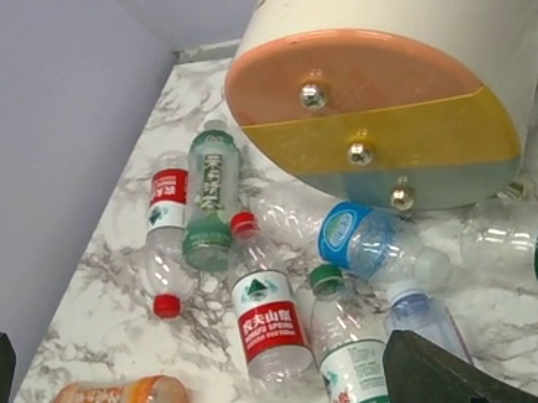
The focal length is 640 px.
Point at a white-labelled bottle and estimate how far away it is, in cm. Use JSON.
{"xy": [277, 358], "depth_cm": 58.6}
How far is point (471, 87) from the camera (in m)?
0.419
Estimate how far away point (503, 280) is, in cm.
52.9
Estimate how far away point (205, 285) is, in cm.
77.3
